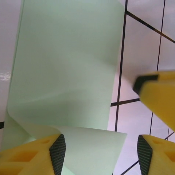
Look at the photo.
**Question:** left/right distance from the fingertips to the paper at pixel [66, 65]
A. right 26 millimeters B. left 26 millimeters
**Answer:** B

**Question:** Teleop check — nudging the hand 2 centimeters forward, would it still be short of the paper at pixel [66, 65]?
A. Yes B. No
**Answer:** A

